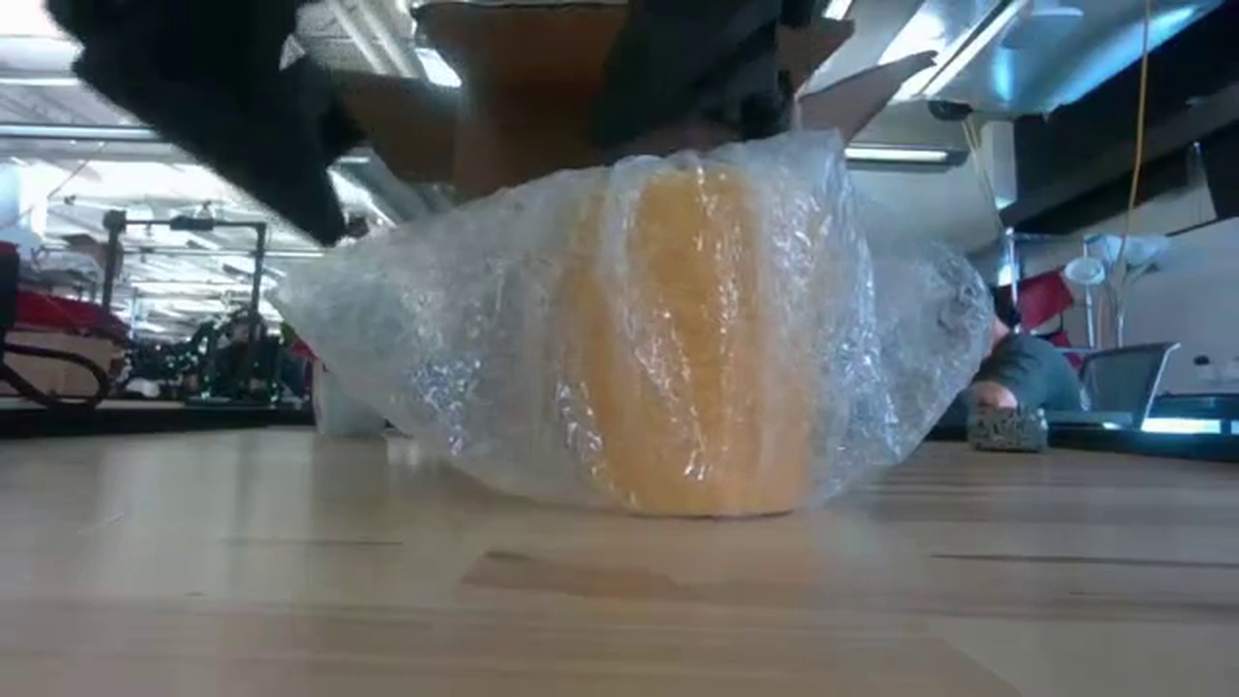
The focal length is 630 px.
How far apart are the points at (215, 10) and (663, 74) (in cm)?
14.0
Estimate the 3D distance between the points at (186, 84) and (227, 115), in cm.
1.6
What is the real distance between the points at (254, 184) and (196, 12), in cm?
5.1
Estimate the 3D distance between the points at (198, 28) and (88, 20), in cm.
3.3
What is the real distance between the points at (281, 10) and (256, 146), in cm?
7.7
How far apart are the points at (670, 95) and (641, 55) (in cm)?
1.7
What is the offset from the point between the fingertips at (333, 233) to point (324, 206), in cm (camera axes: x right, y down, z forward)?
-0.1, -0.8, -0.5
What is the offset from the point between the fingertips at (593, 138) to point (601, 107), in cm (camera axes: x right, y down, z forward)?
0.3, -0.9, -0.5
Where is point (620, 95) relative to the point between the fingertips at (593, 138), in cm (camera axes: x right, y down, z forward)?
1.0, -1.2, -0.7
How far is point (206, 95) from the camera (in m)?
0.21
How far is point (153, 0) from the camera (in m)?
0.19
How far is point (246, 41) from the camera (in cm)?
20.3
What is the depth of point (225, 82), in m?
0.21
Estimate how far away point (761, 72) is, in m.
0.24
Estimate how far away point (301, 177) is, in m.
0.21
